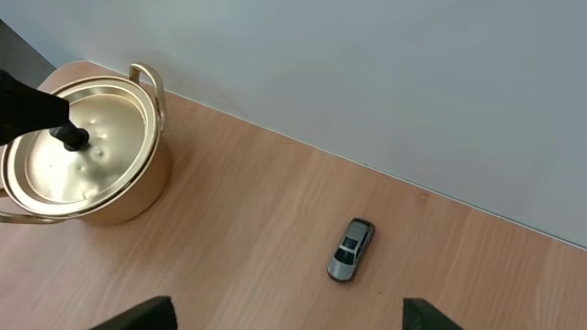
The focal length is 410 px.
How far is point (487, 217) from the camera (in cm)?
40.7
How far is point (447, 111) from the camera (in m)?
0.304
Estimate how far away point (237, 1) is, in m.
0.306
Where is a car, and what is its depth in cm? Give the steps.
Pixel: (351, 249)
Edge pixels: (336, 281), (364, 219)
Size in pixels = sqrt((364 - 336)^2 + (281 - 219)^2) = 68 px
Actual size ≈ 6.7 cm
Depth = focal length * actual size / size in pixels = 410 * 6.7 / 68 = 40.4 cm
